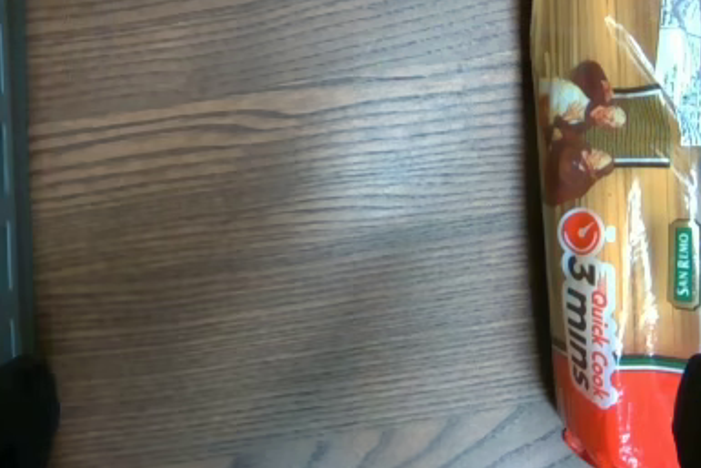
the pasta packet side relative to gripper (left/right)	Right
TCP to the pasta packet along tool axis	13.7 cm
